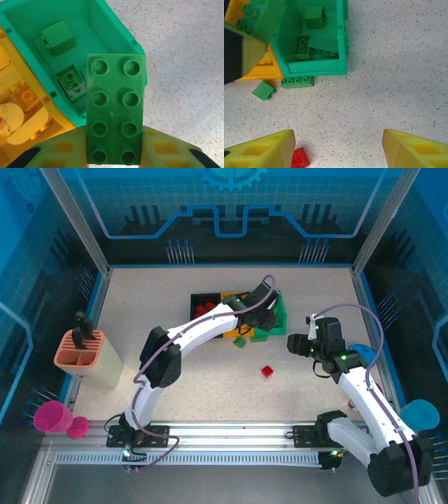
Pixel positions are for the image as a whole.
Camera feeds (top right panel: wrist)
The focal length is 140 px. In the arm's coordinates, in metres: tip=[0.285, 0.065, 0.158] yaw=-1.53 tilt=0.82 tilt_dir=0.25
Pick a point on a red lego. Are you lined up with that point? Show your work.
Red lego: at (300, 158)
Where the gripper would land if lowered straight down: (357, 134)
Offset right in the image ≈ -0.091 m
Offset up in the image ≈ -0.036 m
Image right, in the arm's axes = (cos(yaw), sin(yaw)) = (cos(-1.53), sin(-1.53)) = (0.041, -0.999)
Image up, in the arm's axes = (-sin(yaw), cos(yaw)) = (0.999, 0.041)
Move = offset right × image right + offset up × image up = -0.091 × (0.041, -0.999) + (-0.036) × (0.999, 0.041) = (-0.040, 0.089) m
New position = tip + move = (0.285, 0.065) + (-0.040, 0.089) = (0.245, 0.154) m
Distance to move = √((-0.040)² + 0.089²) = 0.098 m
Lined up (within 0.02 m)? 0.098 ≥ 0.02, so no
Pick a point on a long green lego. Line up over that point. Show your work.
Long green lego: at (297, 82)
Where the gripper would land if lowered straight down: (357, 134)
Offset right in the image ≈ -0.104 m
Offset up in the image ≈ 0.092 m
Image right, in the arm's axes = (cos(yaw), sin(yaw)) = (cos(-1.53), sin(-1.53)) = (0.041, -0.999)
Image up, in the arm's axes = (-sin(yaw), cos(yaw)) = (0.999, 0.041)
Move = offset right × image right + offset up × image up = -0.104 × (0.041, -0.999) + 0.092 × (0.999, 0.041) = (0.088, 0.108) m
New position = tip + move = (0.285, 0.065) + (0.088, 0.108) = (0.373, 0.173) m
Distance to move = √(0.088² + 0.108²) = 0.139 m
Lined up already (within 0.02 m)? 0.139 ≥ 0.02, so no
